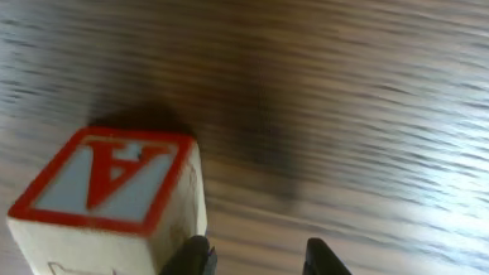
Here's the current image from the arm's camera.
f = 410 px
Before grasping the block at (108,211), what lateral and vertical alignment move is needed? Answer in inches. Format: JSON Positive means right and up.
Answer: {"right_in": -1.1, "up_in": 0.9}
